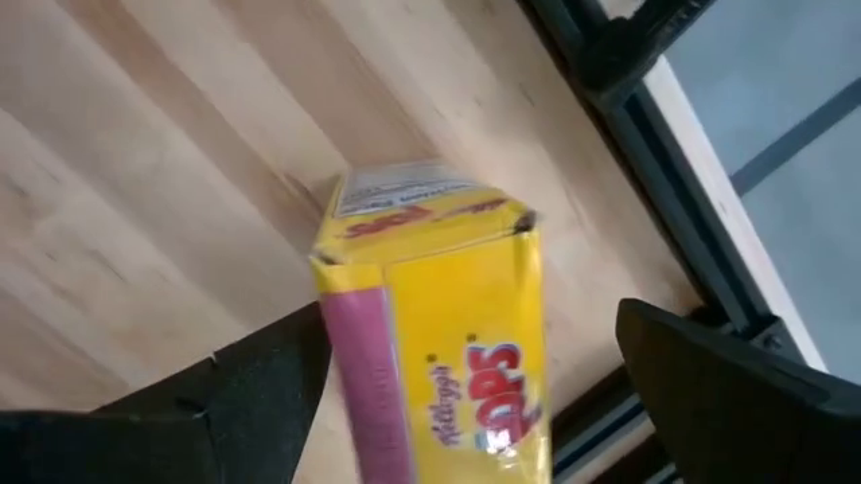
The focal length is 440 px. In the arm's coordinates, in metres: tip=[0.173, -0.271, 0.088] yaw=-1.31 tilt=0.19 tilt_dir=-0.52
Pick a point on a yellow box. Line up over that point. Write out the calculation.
Yellow box: at (425, 260)
Going straight down, the gripper lands at: (480, 316)
Error right in the image ≈ -0.017 m
Error up in the image ≈ 0.022 m
Image right, in the arm's axes = (cos(yaw), sin(yaw)) = (cos(-1.31), sin(-1.31)) = (0.258, -0.966)
Image up, in the arm's axes = (-sin(yaw), cos(yaw)) = (0.966, 0.258)
Move = error right × image right + error up × image up = -0.017 × (0.258, -0.966) + 0.022 × (0.966, 0.258) = (0.017, 0.022) m
Target = tip + move = (0.173, -0.271) + (0.017, 0.022) = (0.190, -0.249) m
Length of the move = √(0.017² + 0.022²) = 0.028 m
Lined up before moving (within 0.02 m)? 0.028 ≥ 0.02, so no
